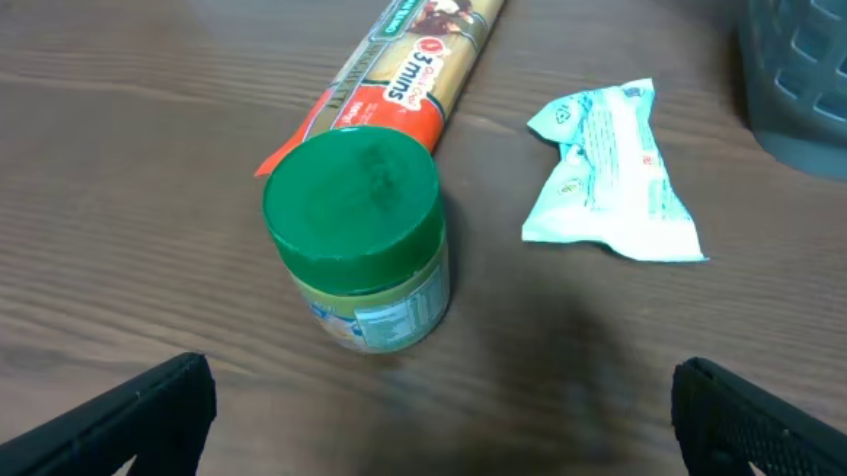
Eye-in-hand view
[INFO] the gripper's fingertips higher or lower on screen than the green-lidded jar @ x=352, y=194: Lower
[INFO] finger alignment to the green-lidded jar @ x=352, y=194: Left by 0.031 metres / up by 0.003 metres
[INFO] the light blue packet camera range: 0.222 metres
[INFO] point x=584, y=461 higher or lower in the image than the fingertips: Lower
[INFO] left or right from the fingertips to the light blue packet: Right
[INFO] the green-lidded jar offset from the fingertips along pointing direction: 0.086 metres
